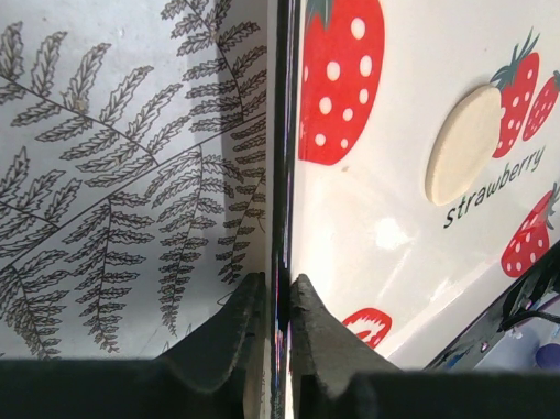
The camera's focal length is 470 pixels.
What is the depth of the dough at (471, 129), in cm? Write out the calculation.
Physical span: about 5.3 cm
Edges: (438, 205), (491, 85)
Span in pixels = sqrt((491 - 438)^2 + (205 - 85)^2) = 131 px
Distance = focal length * physical span / span in pixels = 470 * 5.3 / 131 = 19.0 cm
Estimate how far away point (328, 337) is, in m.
0.093
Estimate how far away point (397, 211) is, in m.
0.189
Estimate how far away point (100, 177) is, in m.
0.097
